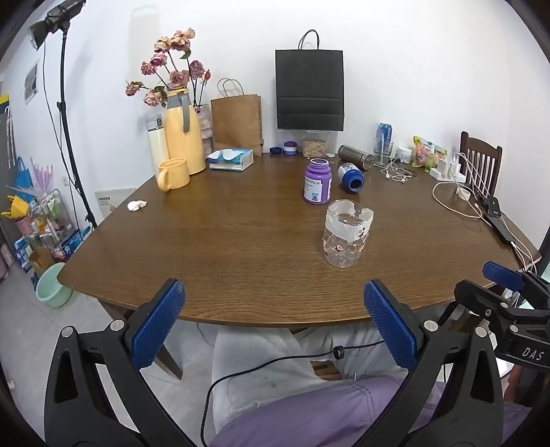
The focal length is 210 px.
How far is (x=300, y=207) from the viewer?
0.485 m

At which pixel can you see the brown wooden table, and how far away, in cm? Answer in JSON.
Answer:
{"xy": [223, 248], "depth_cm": 36.8}

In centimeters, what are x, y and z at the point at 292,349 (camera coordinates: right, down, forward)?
(3.6, 25.2, 35.4)

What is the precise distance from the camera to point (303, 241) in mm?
381

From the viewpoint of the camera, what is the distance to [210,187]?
23.31 inches

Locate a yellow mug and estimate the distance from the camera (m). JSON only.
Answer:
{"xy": [174, 174], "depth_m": 0.575}

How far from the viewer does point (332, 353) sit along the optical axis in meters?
0.357

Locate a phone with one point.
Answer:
[493,206]

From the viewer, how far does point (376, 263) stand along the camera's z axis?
1.061 ft

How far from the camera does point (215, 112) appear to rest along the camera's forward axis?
78.7 cm

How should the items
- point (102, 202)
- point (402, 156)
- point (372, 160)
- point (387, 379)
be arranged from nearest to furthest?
point (387, 379)
point (372, 160)
point (402, 156)
point (102, 202)

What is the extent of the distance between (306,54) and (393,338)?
0.827 meters

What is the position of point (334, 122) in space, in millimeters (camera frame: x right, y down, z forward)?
(228, -360, 705)

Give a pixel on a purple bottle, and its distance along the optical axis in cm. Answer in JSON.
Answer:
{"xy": [317, 181], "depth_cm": 45.8}

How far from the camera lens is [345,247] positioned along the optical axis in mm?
289

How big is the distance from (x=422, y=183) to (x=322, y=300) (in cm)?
64.4

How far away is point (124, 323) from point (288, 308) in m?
0.230

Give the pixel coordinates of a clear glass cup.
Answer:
(347, 236)

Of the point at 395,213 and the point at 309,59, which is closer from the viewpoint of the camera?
the point at 395,213

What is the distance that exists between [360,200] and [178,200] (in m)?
0.477

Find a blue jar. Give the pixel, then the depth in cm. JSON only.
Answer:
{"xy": [351, 176], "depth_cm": 51.7}

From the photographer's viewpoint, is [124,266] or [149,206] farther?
[149,206]

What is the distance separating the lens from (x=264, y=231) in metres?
0.408
